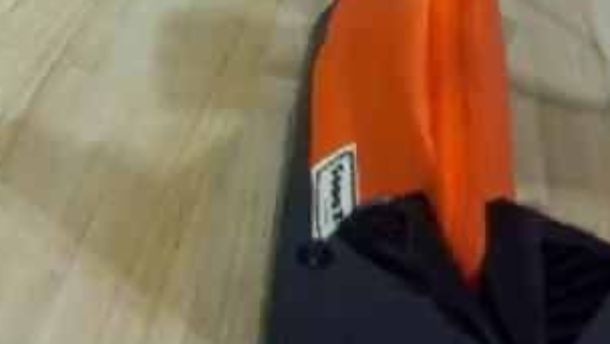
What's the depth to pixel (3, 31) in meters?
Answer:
roughly 0.330m
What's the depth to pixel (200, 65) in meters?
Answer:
roughly 0.343m
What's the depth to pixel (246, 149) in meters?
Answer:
roughly 0.310m
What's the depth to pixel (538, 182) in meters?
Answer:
roughly 0.334m
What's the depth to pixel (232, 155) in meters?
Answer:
roughly 0.307m
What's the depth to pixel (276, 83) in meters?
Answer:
roughly 0.345m
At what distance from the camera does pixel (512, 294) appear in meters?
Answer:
roughly 0.137m
